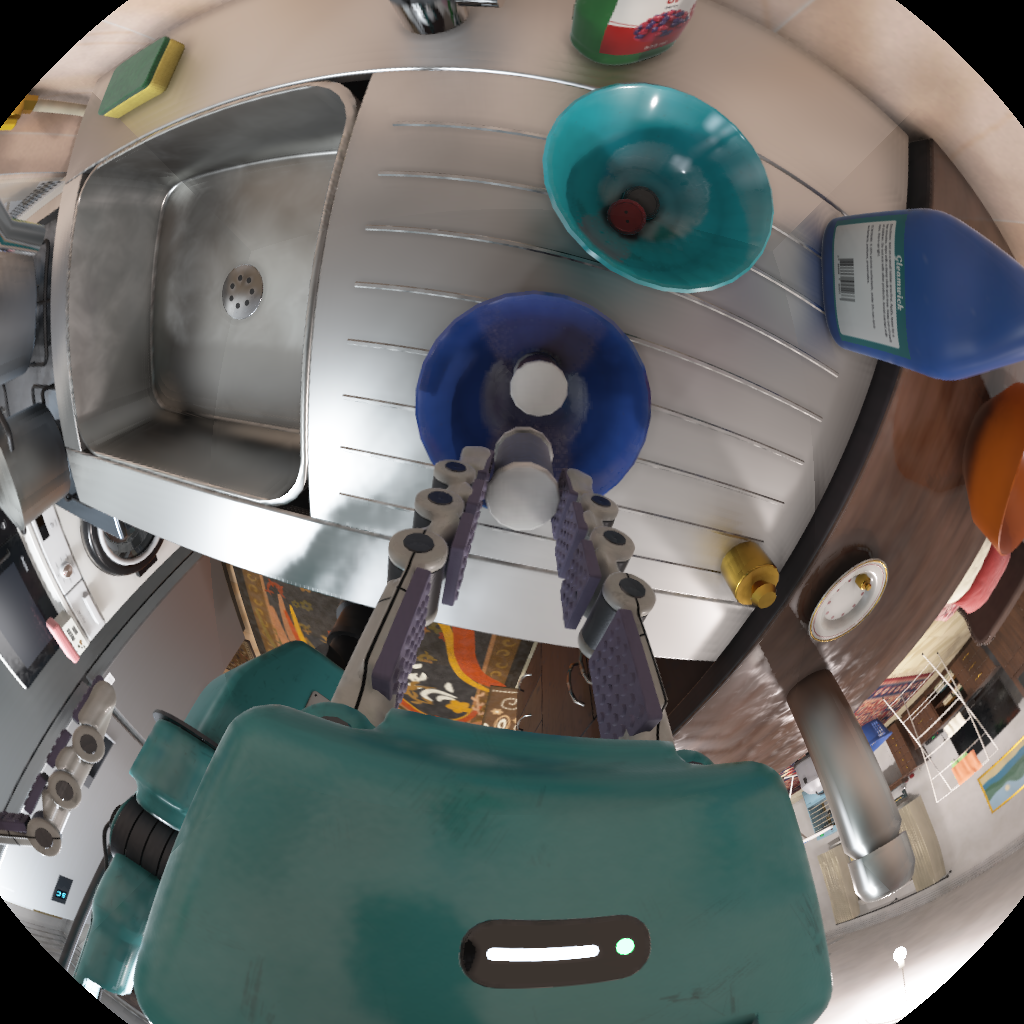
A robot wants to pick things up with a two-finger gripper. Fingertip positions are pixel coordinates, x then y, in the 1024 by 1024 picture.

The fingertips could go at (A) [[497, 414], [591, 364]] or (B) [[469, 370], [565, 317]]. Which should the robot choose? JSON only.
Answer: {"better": "A", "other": "slips"}

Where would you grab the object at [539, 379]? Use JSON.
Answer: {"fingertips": [[495, 385], [580, 374]]}

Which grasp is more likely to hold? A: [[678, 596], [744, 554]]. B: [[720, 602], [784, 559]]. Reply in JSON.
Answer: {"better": "B", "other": "slips"}

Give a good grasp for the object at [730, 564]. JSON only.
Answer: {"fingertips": [[720, 596], [779, 551]]}

